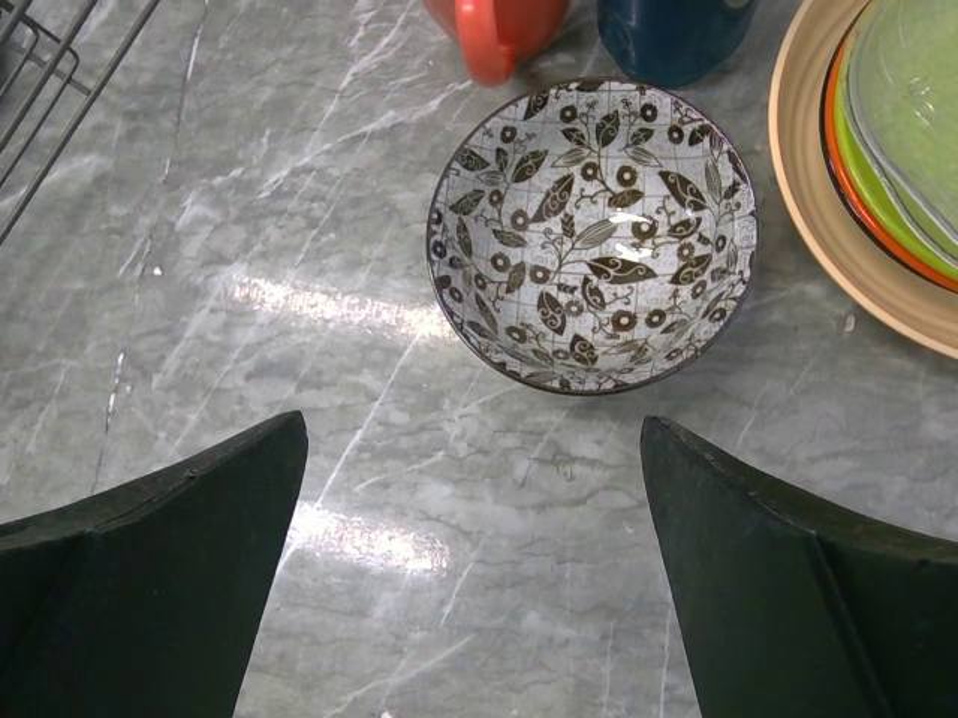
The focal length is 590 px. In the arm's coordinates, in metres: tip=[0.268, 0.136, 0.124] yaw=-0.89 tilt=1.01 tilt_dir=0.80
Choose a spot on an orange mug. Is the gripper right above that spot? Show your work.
Orange mug: at (500, 33)
Spot straight below the gripper: (529, 430)
Gap right in the image: about 0.002 m
Gap up in the image: about 0.137 m
Image right, in the arm's axes = (cos(yaw), sin(yaw)) = (cos(-0.89), sin(-0.89)) = (0.629, -0.777)
Image up, in the arm's axes = (-sin(yaw), cos(yaw)) = (0.777, 0.629)
Move = gap right * image right + gap up * image up = 0.002 * (0.629, -0.777) + 0.137 * (0.777, 0.629) = (0.108, 0.085) m
New position = tip + move = (0.268, 0.136) + (0.108, 0.085) = (0.376, 0.221) m
Distance to move = sqrt(0.108^2 + 0.085^2) = 0.137 m
Lined up (within 0.02 m)? 0.137 >= 0.02, so no
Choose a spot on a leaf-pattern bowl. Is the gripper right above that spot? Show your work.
Leaf-pattern bowl: at (593, 225)
Spot straight below the gripper: (529, 430)
Gap right in the image: about 0.031 m
Gap up in the image: about 0.089 m
Image right, in the arm's axes = (cos(yaw), sin(yaw)) = (cos(-0.89), sin(-0.89)) = (0.629, -0.777)
Image up, in the arm's axes = (-sin(yaw), cos(yaw)) = (0.777, 0.629)
Move = gap right * image right + gap up * image up = 0.031 * (0.629, -0.777) + 0.089 * (0.777, 0.629) = (0.089, 0.032) m
New position = tip + move = (0.268, 0.136) + (0.089, 0.032) = (0.357, 0.168) m
Distance to move = sqrt(0.089^2 + 0.032^2) = 0.095 m
Lined up (within 0.02 m)? 0.095 >= 0.02, so no
